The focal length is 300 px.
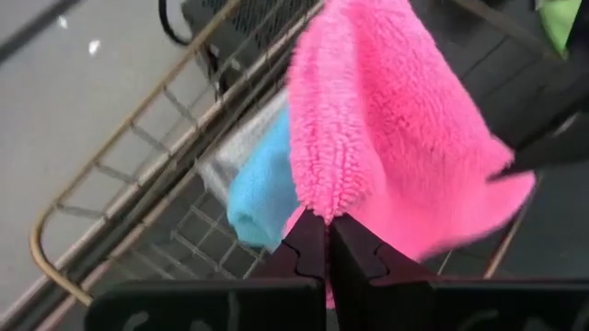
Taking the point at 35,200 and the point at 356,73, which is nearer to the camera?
the point at 356,73

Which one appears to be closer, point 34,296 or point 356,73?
point 356,73

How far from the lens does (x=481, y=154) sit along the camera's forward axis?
13.2 centimetres

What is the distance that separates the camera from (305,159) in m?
0.103

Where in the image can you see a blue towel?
(262, 188)

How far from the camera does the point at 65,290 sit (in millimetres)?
249

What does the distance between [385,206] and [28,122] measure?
148.9cm

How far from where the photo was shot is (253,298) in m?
0.035

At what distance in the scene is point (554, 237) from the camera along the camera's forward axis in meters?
0.299

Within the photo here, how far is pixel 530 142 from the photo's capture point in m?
0.128

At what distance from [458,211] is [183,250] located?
231mm

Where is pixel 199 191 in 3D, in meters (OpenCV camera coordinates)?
(-0.093, 0.022, 0.284)

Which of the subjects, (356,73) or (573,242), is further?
(573,242)

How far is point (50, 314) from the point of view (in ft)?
0.826

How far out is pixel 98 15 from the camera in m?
1.243

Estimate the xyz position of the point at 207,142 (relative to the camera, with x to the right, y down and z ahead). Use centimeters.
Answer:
(-8.4, -2.4, 27.9)

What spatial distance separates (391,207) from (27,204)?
4.592 ft

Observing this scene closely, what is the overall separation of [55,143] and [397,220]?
1.391 m
